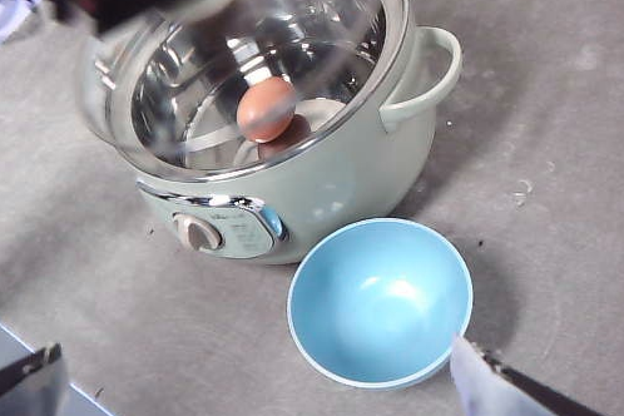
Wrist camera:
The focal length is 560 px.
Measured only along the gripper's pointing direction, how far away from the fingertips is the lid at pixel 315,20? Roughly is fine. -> 37 centimeters
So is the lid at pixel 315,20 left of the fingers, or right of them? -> Right
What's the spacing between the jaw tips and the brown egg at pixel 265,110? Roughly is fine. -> 34 centimeters
